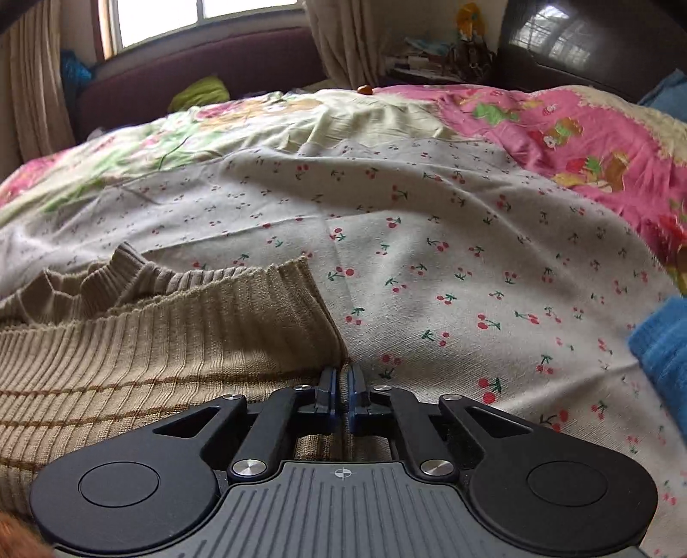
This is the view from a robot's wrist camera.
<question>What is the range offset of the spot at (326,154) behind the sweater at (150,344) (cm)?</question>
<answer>around 22cm</answer>
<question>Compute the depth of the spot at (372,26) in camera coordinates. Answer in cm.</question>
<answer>around 124cm</answer>
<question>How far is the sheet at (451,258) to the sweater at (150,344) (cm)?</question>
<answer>around 20cm</answer>
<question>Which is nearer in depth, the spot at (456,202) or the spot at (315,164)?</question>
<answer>the spot at (456,202)</answer>
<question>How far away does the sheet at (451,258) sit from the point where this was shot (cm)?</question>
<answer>around 22cm</answer>
